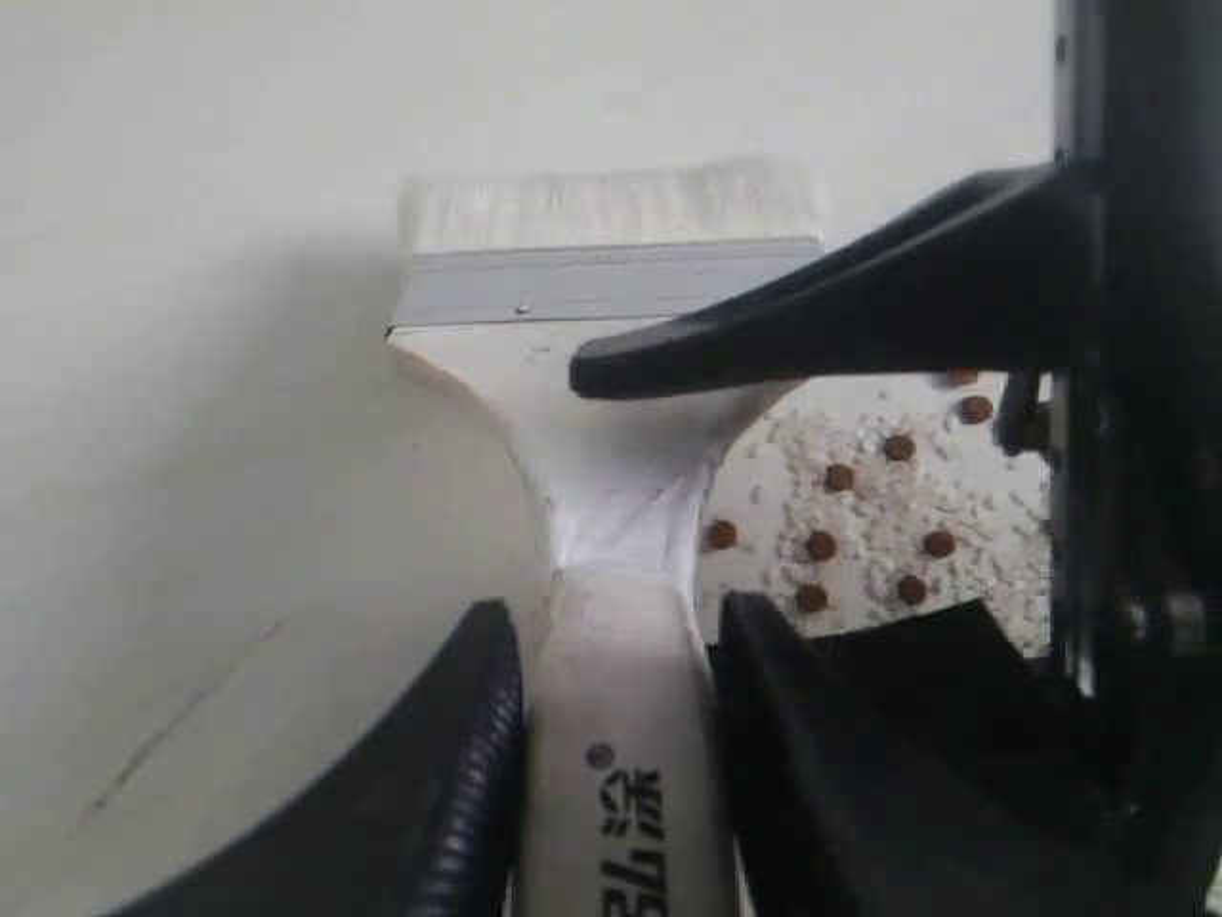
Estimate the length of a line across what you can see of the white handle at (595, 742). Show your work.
True size ≈ 1.9 cm
Endpoints: (529, 742), (713, 742)
Apparent size = 713 - 529 = 184 px
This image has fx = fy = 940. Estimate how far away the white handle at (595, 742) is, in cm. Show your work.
Depth = focal length * true size / apparent size = 940 * 1.9 / 184 = 9.7 cm
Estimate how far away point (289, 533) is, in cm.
25.5
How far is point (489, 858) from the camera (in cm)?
9.0
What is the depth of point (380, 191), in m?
0.275
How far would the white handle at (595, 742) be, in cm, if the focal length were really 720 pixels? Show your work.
Depth = focal length * true size / apparent size = 720 * 1.9 / 184 = 7.4 cm
